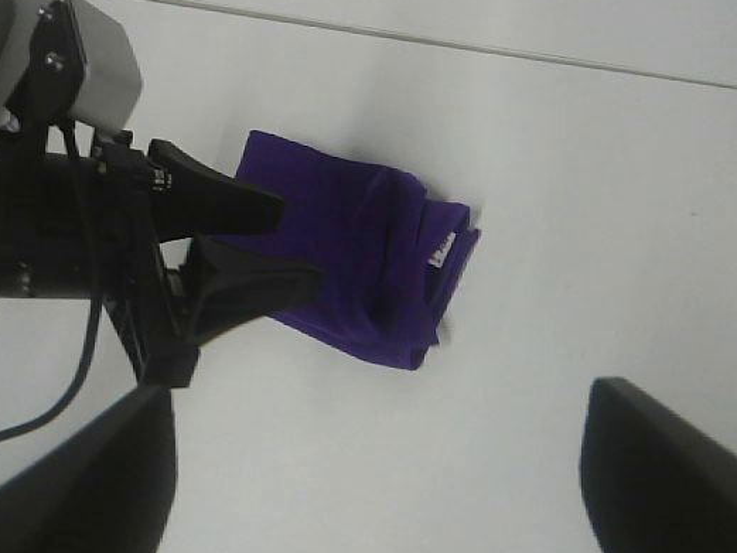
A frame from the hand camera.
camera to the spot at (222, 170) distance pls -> 514 mm
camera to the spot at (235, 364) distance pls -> 484 mm
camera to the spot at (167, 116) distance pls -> 534 mm
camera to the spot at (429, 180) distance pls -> 473 mm
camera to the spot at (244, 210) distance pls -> 373 mm
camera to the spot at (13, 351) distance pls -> 530 mm
